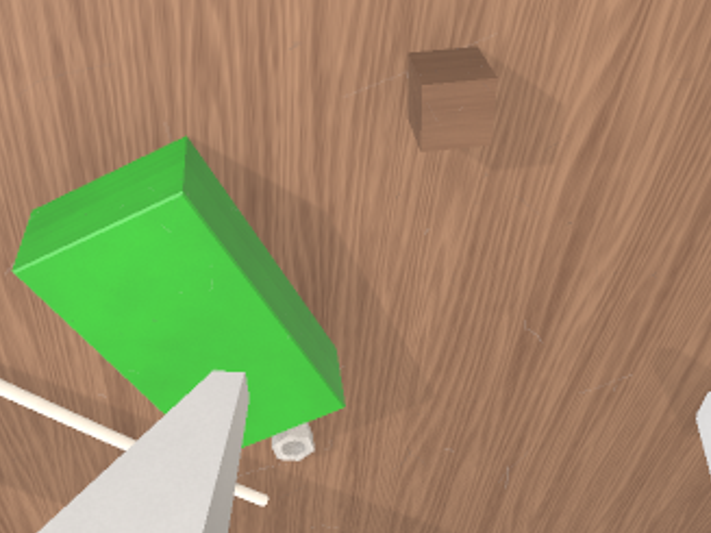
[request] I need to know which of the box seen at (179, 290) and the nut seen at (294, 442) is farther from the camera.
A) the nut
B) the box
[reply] A
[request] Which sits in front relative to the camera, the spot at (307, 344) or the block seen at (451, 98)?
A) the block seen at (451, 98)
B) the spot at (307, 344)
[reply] A
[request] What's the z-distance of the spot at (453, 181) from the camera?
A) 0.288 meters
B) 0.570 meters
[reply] A
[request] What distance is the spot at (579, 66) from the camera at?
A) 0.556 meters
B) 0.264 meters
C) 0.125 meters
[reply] B
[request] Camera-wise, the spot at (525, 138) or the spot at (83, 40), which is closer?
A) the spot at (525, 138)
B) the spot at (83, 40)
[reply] B
